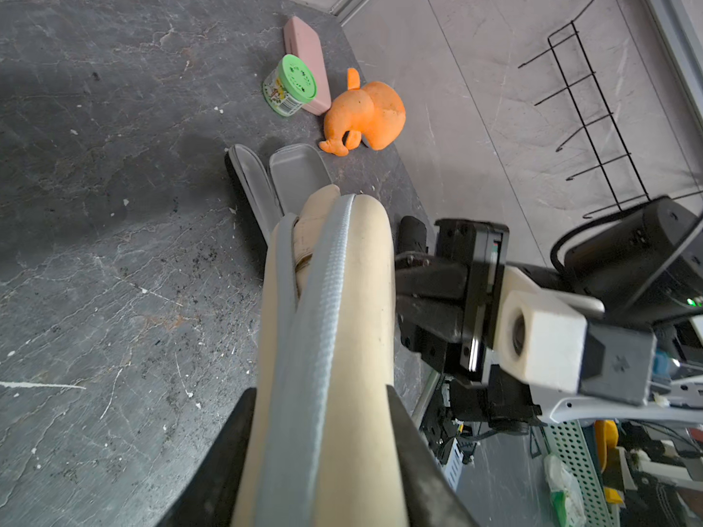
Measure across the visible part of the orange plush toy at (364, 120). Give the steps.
True size ≈ 14.0 cm
Opposite edges: (350, 149), (383, 83)
Size in the image = √((383 − 350)² + (149 − 83)²) = 74 px
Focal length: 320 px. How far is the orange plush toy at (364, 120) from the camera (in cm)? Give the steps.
Depth = focal length × true size / size in the image = 320 × 14.0 / 74 = 60.5 cm
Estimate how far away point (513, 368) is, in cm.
14.5
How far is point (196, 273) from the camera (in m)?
0.321
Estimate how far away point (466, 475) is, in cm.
54.0
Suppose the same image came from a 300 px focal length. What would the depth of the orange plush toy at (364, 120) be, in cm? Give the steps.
Depth = focal length × true size / size in the image = 300 × 14.0 / 74 = 56.8 cm
